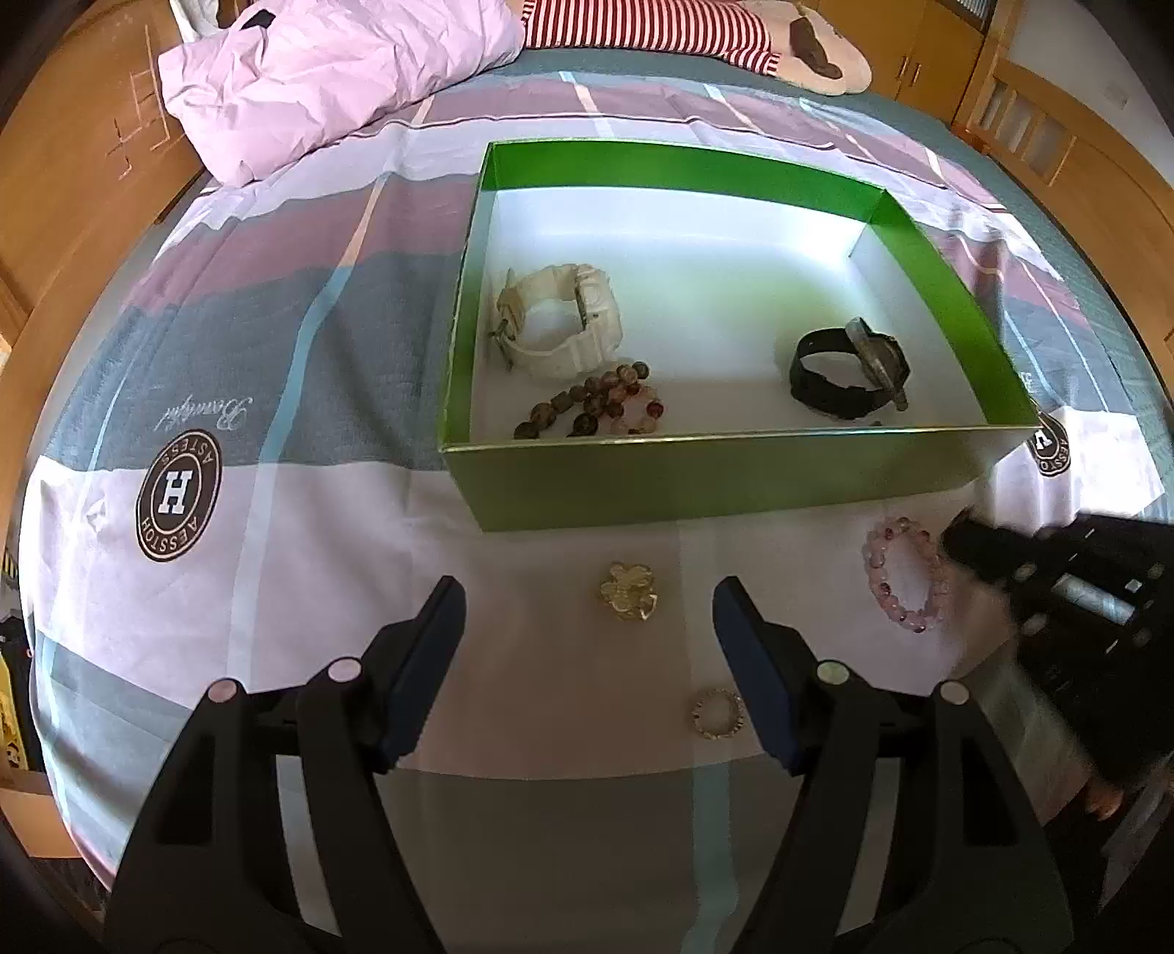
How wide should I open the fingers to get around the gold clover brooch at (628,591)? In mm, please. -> 23 millimeters
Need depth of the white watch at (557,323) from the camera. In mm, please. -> Depth: 236 millimeters.
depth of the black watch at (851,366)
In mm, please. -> Its depth is about 237 millimeters.
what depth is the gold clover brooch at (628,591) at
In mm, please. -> 175 millimeters, roughly.
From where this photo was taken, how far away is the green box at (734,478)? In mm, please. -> The camera is 152 millimeters from the green box at (734,478).
